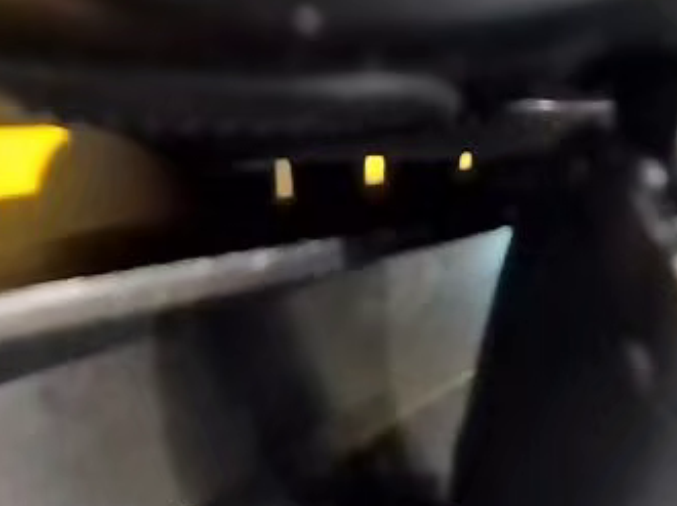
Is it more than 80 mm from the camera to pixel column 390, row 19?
No.
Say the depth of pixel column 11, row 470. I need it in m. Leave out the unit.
0.070
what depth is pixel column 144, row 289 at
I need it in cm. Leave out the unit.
6.1
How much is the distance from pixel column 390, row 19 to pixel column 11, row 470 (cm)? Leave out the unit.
6.2
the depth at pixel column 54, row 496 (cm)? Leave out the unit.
7.2
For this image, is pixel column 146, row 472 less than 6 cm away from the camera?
No.
